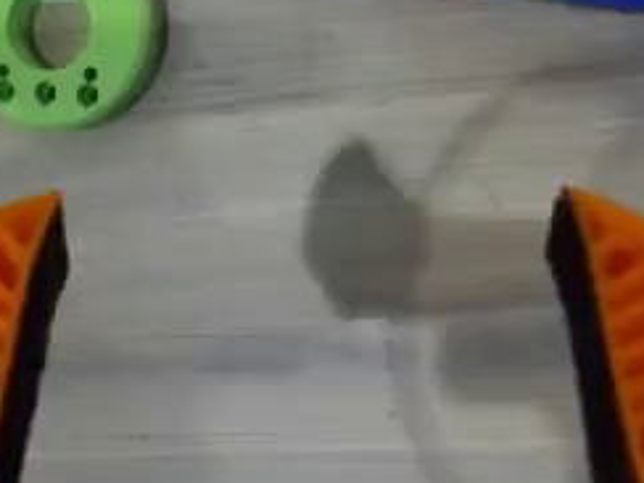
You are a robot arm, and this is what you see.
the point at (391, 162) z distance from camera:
39.5cm
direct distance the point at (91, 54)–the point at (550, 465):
24.9cm
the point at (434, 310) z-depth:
39.7cm
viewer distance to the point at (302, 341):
40.8cm
